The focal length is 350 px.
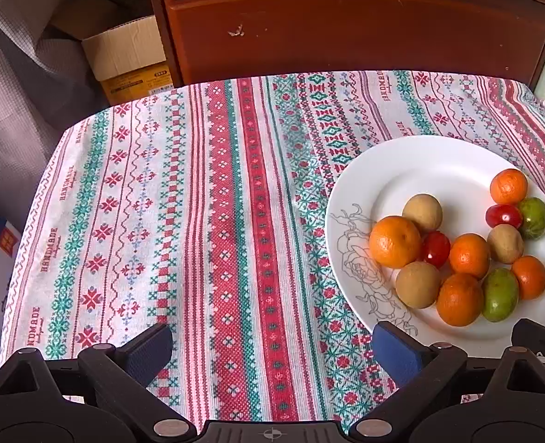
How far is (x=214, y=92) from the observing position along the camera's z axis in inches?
12.32

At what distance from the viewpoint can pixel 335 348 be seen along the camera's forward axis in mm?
190

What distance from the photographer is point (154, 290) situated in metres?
0.212

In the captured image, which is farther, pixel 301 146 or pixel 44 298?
pixel 301 146

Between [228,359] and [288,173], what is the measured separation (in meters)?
0.146

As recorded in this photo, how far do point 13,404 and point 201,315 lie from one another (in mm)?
155

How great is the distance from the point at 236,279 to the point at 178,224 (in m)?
0.065

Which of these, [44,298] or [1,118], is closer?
[44,298]

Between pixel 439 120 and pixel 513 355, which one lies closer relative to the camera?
pixel 513 355

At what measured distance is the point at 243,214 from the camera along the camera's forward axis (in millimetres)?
246

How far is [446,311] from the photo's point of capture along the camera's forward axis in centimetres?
17.5

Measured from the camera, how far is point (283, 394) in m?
0.175

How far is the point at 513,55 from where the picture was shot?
306 millimetres

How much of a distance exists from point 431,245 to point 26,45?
48.1cm

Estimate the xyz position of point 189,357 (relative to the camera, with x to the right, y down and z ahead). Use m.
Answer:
(-0.050, 0.080, 0.191)

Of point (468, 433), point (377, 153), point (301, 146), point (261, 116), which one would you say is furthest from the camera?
point (261, 116)

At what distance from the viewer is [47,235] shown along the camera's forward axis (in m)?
0.247

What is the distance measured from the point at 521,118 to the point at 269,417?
38.8cm

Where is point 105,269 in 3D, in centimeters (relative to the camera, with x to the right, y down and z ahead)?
(-12.1, 3.3, 22.7)

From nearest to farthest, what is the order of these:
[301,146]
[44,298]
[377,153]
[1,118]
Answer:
1. [44,298]
2. [377,153]
3. [301,146]
4. [1,118]

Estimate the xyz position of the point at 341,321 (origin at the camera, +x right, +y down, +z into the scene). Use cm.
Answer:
(4.1, 5.9, 19.7)

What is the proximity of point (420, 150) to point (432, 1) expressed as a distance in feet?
0.531

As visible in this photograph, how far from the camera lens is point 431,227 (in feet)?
0.684
